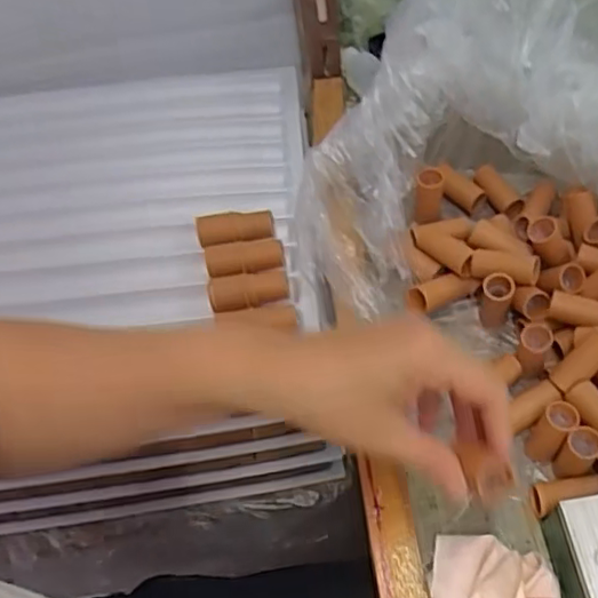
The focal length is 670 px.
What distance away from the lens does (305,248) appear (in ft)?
1.58

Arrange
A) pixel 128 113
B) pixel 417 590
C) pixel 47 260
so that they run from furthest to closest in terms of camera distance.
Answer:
1. pixel 128 113
2. pixel 47 260
3. pixel 417 590

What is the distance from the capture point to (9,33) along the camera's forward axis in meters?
0.69

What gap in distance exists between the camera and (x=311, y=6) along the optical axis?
0.59 m

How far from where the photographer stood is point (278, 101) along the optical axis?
0.63 meters

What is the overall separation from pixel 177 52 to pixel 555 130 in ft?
1.35

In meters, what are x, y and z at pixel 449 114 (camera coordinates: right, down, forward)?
(0.111, -0.133, 0.495)

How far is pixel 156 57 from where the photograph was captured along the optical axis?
28.64 inches

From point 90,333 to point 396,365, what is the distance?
17.1cm

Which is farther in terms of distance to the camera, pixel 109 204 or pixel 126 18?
pixel 126 18

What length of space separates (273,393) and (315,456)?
11.83 inches

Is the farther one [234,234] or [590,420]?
[234,234]

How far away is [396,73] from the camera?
487 mm

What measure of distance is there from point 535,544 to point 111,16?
0.60m

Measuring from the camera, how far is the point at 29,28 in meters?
0.69

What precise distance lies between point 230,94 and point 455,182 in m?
0.23

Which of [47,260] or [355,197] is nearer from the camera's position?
[355,197]

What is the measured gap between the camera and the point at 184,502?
2.141ft

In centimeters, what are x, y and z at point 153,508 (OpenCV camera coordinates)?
(-13.9, 20.3, 65.7)

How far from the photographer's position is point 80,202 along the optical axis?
581 mm

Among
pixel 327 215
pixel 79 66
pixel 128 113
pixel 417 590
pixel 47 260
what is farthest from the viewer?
pixel 79 66

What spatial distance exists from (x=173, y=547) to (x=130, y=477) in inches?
4.11

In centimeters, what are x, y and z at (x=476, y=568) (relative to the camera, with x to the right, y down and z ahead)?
(10.1, 15.5, 36.6)
